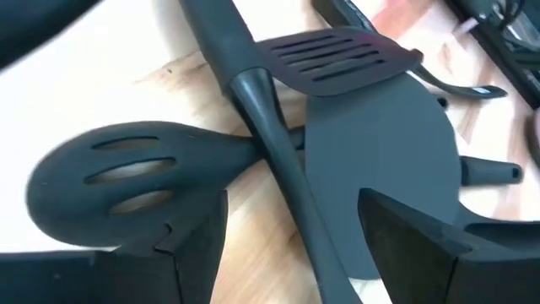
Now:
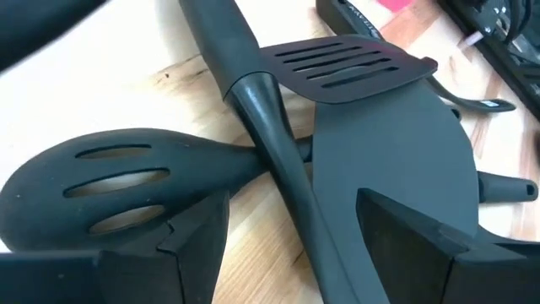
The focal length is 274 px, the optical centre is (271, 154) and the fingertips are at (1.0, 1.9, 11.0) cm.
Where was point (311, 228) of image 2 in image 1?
[304, 214]
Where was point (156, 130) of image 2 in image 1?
[162, 122]
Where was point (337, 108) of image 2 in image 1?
[328, 100]
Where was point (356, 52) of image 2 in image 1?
[347, 45]
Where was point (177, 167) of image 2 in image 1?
[183, 157]
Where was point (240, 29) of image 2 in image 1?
[236, 26]
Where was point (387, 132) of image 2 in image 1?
[375, 122]
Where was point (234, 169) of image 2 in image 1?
[233, 158]
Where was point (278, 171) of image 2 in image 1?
[273, 160]
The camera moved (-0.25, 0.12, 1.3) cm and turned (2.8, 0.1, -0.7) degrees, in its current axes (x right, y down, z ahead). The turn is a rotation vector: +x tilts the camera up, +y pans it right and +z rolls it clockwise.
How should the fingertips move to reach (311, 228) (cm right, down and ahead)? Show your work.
In image 1: (304, 214)
Lens distortion: small
Corrected for the turn = (304, 214) rotated by (-2.8, -0.1, 0.7) degrees = (303, 229)
Shift in x = 303 - 311 = -8 px, too small to triangulate
Depth ≈ 12.0 cm
Right of the camera = (x - centre x) * depth / focal length = (311 - 271) * 12.0 / 274 = 1.8 cm
Down from the camera = (y - centre y) * depth / focal length = (228 - 154) * 12.0 / 274 = 3.2 cm
Offset = (right, down, depth) - fingertips = (1.8, 3.2, 12.0) - (1.0, 1.9, 11.0) = (0.8, 1.3, 1.0) cm
If I closed now, would that point be between the fingertips? maybe
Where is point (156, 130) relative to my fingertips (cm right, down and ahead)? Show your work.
In image 1: (162, 122)
Lens distortion: small
Corrected for the turn = (162, 122) rotated by (-2.8, -0.1, 0.7) degrees = (162, 134)
Shift in x = 162 - 156 = 6 px, too small to triangulate
Depth ≈ 12.3 cm
Right of the camera = (x - centre x) * depth / focal length = (156 - 271) * 12.3 / 274 = -5.2 cm
Down from the camera = (y - centre y) * depth / focal length = (130 - 154) * 12.3 / 274 = -1.1 cm
Offset = (right, down, depth) - fingertips = (-5.2, -1.1, 12.3) - (1.0, 1.9, 11.0) = (-6.2, -3.0, 1.3) cm
If I closed now, would that point be between the fingertips? no
